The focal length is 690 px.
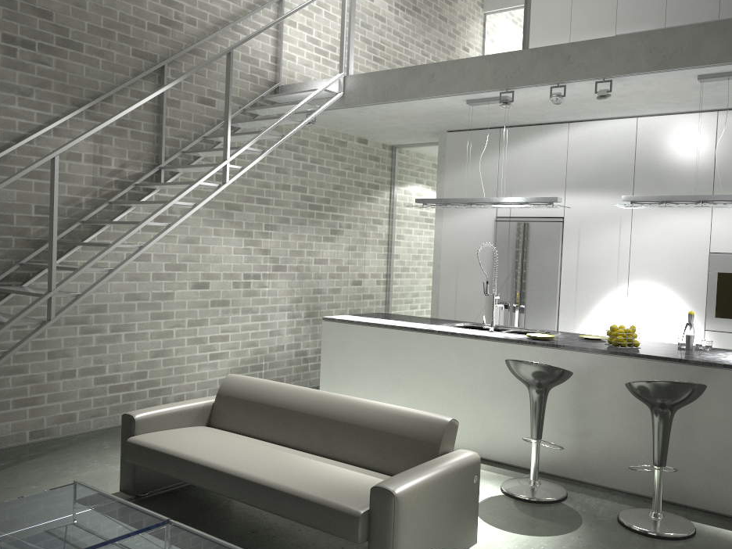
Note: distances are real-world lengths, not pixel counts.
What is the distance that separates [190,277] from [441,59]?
5298 millimetres

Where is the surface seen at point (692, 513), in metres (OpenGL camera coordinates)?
(2.11, -1.54, -4.43)

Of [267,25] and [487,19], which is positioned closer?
[267,25]

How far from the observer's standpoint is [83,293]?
4.74m

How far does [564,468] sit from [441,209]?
3.60 metres

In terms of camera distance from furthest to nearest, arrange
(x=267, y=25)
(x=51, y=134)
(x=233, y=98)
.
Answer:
(x=233, y=98) → (x=267, y=25) → (x=51, y=134)

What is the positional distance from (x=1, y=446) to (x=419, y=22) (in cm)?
716

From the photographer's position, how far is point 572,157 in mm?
6929

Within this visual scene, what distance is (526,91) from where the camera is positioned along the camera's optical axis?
5.83 m

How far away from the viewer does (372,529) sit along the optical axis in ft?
10.4

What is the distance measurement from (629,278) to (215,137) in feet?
13.5

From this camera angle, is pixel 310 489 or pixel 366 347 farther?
pixel 366 347

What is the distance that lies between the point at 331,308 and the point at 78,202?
11.1 feet

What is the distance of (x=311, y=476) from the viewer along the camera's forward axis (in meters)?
3.60

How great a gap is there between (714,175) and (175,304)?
5.03m

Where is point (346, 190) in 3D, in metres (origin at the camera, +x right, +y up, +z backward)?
(-0.23, 1.01, -8.36)

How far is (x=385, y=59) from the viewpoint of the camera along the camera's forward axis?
8.84 meters

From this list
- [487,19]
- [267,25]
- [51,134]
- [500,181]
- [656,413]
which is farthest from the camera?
[487,19]

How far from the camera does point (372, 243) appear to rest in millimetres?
8827

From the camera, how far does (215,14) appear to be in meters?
6.64

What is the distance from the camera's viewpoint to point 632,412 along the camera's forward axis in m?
4.73

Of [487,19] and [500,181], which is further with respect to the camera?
[487,19]

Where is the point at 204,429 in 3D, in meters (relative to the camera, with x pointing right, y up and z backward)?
(-1.05, -1.01, -4.53)
